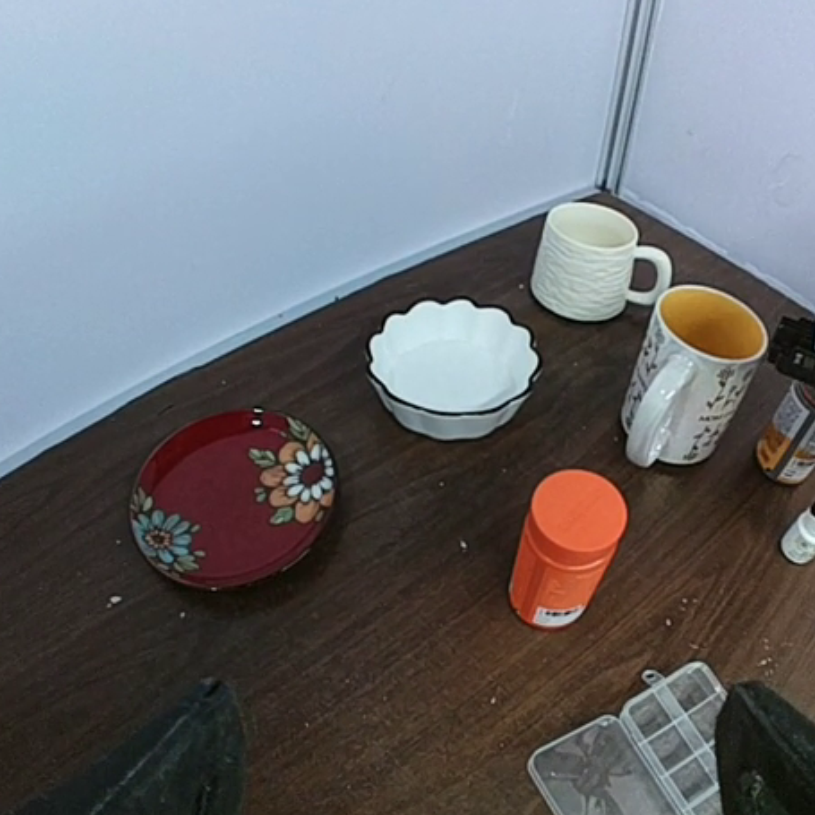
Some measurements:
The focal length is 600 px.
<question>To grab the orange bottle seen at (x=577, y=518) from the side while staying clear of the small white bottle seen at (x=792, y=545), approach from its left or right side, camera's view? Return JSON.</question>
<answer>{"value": "left"}</answer>
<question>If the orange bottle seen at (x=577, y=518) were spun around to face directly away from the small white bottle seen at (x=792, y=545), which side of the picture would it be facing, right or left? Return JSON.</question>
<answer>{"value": "left"}</answer>
